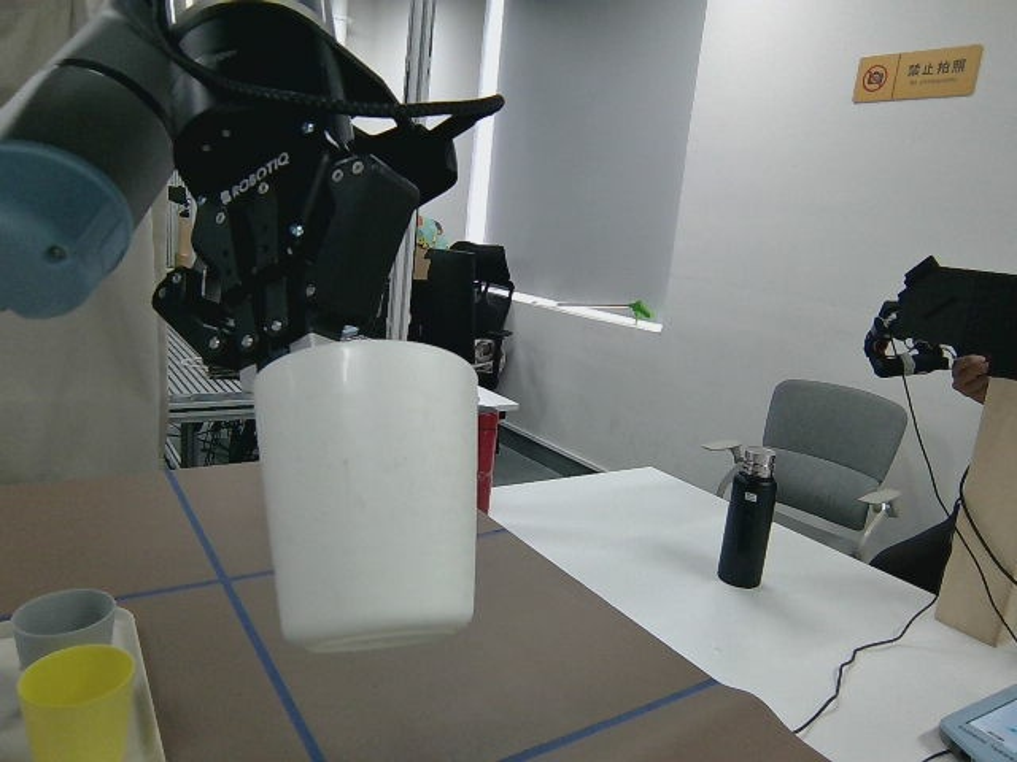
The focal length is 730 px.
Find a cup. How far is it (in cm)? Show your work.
Position in the image: (366, 421)
Edges: (361, 340), (386, 645)
Span in the image = √((386 - 361)² + (645 - 340)²) = 306 px
True span ≈ 11.1 cm
Distance = focal length · true span / span in the image = 730 · 11.1 / 306 = 26.5 cm
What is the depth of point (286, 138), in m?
0.316
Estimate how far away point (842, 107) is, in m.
2.638
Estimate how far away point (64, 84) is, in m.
0.311
